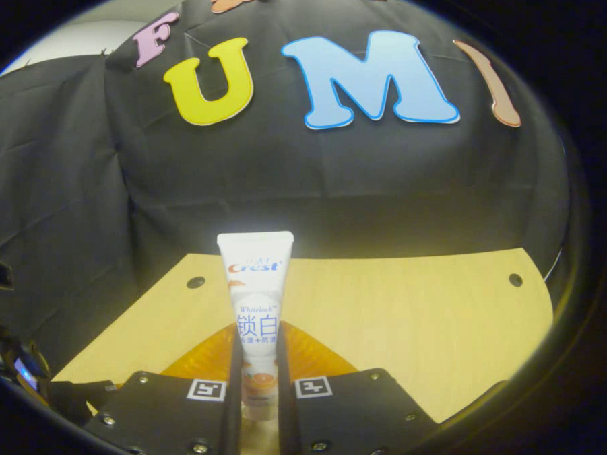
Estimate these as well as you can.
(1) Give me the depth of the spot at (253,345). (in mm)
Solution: Approximately 110 millimeters.
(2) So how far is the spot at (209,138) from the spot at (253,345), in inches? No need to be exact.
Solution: Just about 24 inches.
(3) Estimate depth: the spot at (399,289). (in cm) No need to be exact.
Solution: Estimated at 43 centimeters.
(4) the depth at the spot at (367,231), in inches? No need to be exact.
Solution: It's roughly 21 inches from the lens.
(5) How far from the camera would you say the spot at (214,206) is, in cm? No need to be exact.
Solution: I'd say 63 centimeters.
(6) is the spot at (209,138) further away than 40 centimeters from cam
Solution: yes
